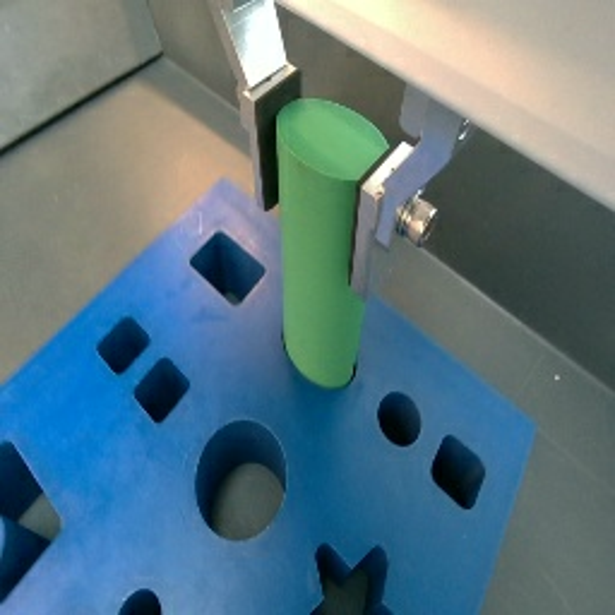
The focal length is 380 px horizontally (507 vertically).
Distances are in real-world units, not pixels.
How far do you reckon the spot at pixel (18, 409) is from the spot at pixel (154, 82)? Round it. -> 31 cm.
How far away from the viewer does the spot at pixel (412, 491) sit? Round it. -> 18 cm.
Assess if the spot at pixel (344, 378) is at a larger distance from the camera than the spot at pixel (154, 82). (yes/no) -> No.
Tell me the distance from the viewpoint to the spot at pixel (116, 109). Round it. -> 38 cm.
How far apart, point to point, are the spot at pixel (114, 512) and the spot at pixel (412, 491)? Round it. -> 14 cm.
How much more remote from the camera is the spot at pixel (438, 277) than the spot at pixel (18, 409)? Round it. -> 11 cm.
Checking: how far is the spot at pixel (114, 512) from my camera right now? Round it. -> 17 cm.
